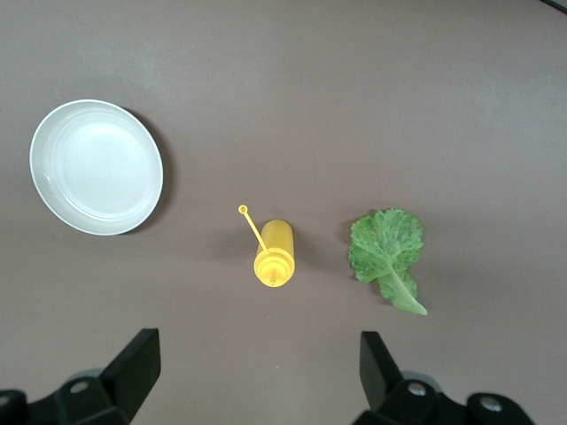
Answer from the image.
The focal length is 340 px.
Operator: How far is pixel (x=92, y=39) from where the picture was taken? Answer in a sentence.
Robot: In this image, the depth of pixel (x=92, y=39) is roughly 0.480m.
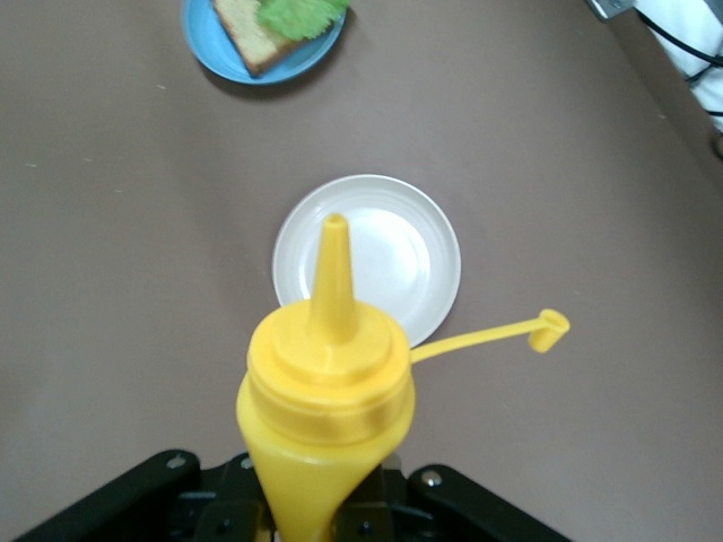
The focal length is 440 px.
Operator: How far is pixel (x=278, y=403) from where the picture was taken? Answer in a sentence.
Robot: In this image, the depth of pixel (x=278, y=403) is roughly 0.091m.
